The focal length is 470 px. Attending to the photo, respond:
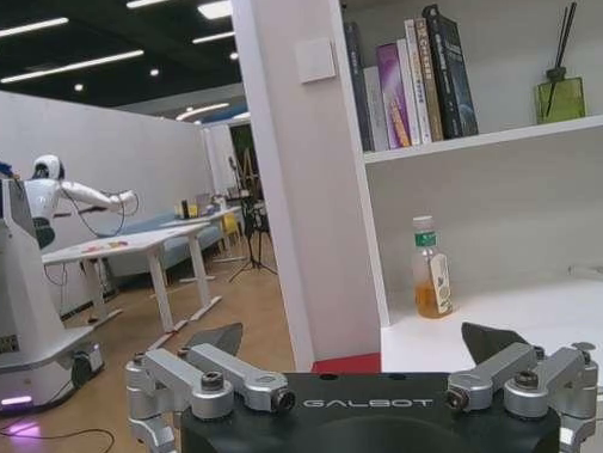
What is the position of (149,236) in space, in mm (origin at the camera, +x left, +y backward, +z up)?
(1232, -3913, -78)

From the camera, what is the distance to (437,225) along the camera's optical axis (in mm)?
1116

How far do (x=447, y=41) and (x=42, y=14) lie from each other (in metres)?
6.783

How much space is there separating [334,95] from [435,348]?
0.629 meters

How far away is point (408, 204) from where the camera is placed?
112.6 cm

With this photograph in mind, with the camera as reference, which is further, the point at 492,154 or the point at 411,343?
the point at 492,154

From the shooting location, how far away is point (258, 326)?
3.473 metres

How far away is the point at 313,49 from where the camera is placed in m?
1.107

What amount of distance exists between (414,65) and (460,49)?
0.688 ft

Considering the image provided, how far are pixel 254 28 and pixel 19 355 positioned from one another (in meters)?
2.459

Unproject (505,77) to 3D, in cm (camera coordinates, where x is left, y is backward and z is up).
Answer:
(-46.6, -104.3, 34.1)

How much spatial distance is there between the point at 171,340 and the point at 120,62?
4385 millimetres

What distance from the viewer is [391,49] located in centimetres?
91.0

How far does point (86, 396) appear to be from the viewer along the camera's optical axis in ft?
9.204

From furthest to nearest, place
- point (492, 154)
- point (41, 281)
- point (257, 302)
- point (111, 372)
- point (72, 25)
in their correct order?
1. point (72, 25)
2. point (257, 302)
3. point (111, 372)
4. point (41, 281)
5. point (492, 154)

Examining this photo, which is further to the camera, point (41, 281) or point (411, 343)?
point (41, 281)

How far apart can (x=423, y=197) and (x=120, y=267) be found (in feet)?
15.901

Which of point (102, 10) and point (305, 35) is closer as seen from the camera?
point (305, 35)

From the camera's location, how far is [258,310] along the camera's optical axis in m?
3.894

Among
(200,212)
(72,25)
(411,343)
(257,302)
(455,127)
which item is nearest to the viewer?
(411,343)

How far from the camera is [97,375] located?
3088mm

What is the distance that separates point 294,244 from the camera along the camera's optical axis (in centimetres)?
118.9

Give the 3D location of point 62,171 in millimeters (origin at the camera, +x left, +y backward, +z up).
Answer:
(1564, -3168, 361)
